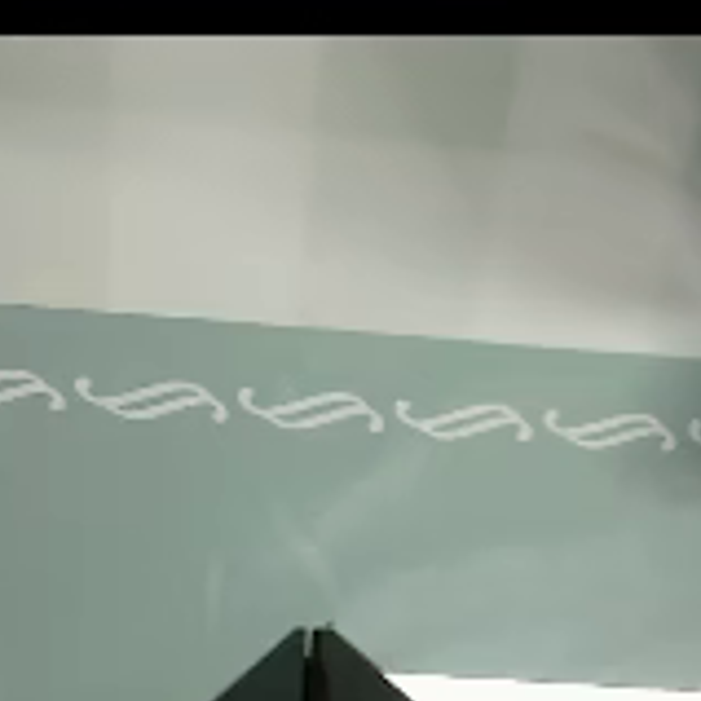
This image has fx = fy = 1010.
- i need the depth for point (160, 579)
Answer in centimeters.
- 25.0 centimeters
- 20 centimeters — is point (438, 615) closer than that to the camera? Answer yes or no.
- No
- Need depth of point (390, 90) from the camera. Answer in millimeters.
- 222 millimeters
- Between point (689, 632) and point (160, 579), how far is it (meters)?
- 0.148 meters
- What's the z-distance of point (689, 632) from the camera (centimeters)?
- 28.1 centimeters
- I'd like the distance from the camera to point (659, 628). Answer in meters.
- 0.279 meters
